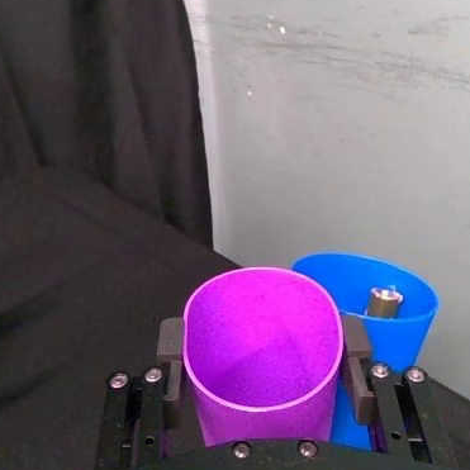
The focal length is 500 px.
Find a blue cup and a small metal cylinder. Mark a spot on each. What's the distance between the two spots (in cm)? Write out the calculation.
Blue cup: at (347, 275), depth ≈ 31.5 cm
Small metal cylinder: at (384, 300), depth ≈ 28.5 cm
Offset across the image ≈ 1.6 cm
Depth offset = 31.5 − 28.5 = 3.0 cm
Total distance = √(offset across the image² + depth offset²) = √(1.6² + 3.0²) = 3.4 cm
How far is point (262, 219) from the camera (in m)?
0.965
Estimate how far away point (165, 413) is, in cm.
13.5
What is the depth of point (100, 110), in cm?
86.4
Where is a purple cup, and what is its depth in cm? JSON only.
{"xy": [264, 337], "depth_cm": 17.6}
